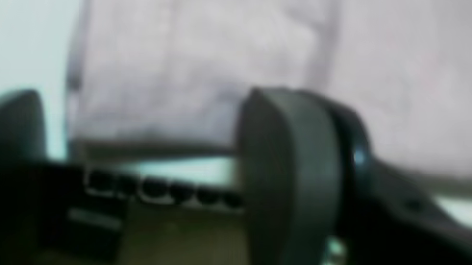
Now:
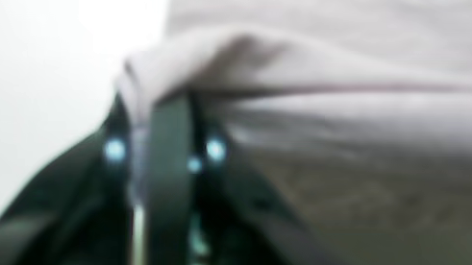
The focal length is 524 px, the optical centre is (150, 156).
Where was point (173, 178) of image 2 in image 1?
moved
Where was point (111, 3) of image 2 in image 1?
out of view
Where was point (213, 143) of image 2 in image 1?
moved
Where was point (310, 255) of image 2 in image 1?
on the gripper
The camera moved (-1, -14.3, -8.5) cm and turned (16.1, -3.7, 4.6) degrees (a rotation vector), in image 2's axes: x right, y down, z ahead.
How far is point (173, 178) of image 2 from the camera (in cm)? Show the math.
Match in image 1: it moved, so can't triangulate
Depth by eye ~ 9.7 cm
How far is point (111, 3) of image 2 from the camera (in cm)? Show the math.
Match in image 1: out of view, so can't triangulate
Depth by eye ~ 23.4 cm
